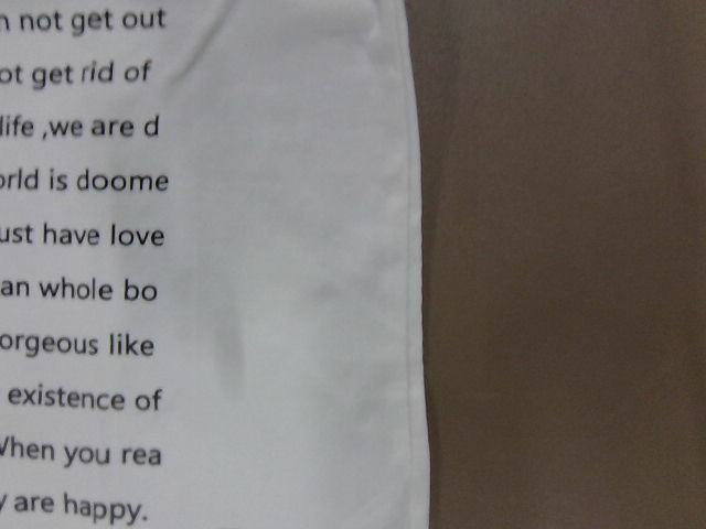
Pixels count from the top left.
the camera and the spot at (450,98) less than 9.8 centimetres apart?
No.
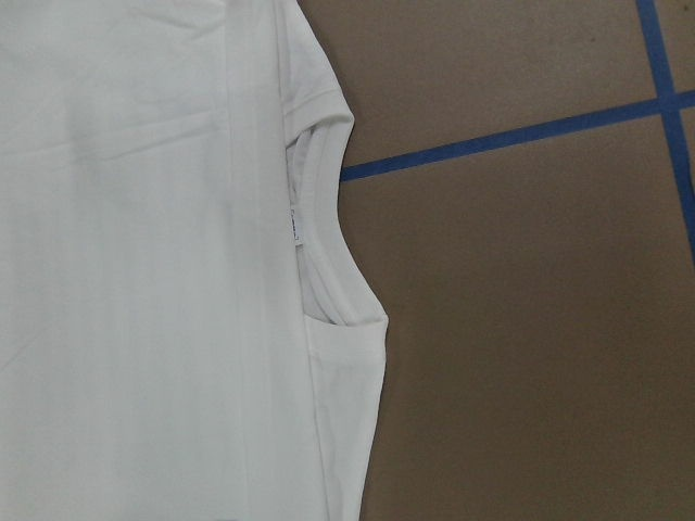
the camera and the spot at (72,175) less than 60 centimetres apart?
Yes.
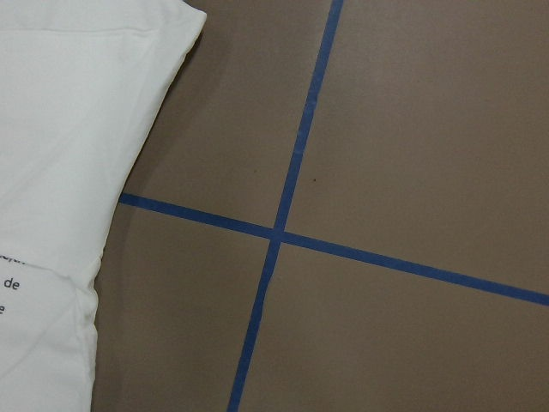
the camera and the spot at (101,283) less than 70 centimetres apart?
Yes.
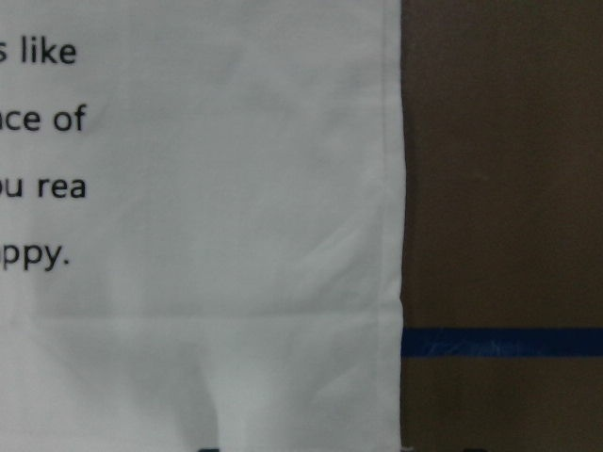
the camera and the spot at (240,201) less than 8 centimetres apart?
No.
